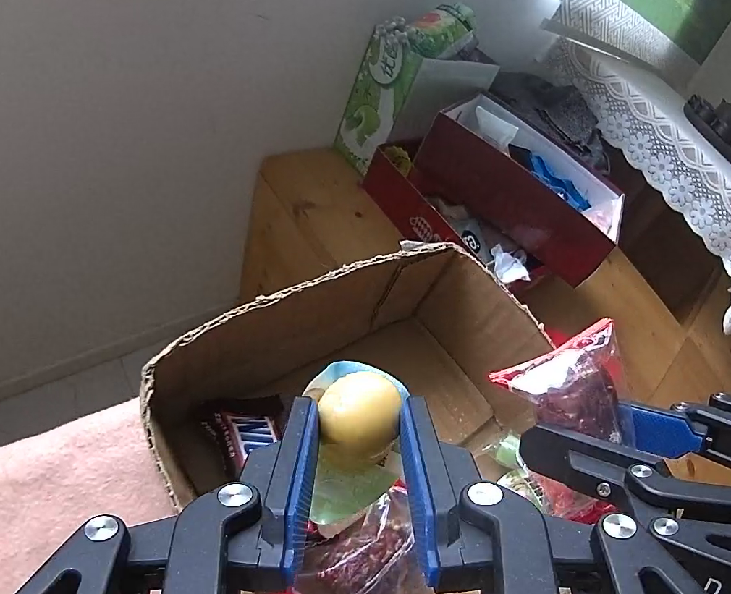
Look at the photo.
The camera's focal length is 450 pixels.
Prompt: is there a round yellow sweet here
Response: Yes.

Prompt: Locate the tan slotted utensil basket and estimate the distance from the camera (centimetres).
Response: The camera can't see the tan slotted utensil basket from here.

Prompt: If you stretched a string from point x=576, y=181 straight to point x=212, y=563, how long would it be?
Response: 76.8 cm.

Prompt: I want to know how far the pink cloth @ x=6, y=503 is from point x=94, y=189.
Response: 52.0 cm.

